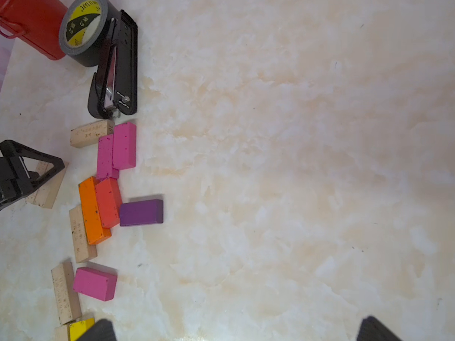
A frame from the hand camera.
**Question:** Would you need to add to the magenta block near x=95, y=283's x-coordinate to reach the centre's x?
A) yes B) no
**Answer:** A)

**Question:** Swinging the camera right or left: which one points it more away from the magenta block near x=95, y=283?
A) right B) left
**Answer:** A)

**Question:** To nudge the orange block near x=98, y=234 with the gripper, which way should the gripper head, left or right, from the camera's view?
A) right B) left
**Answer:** B)

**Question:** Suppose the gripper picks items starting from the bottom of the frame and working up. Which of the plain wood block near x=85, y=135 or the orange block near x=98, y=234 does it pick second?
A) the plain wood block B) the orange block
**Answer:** A)

